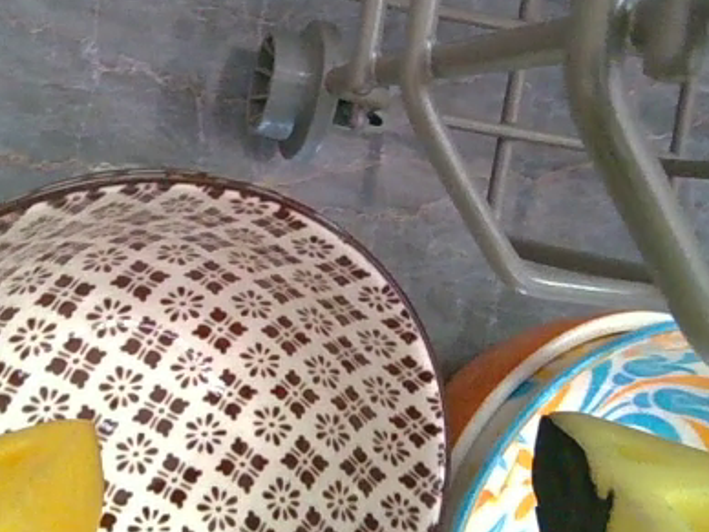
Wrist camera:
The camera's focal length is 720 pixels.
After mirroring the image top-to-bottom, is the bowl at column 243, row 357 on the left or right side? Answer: Left
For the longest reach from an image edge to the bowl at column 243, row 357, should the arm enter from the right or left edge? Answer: Right
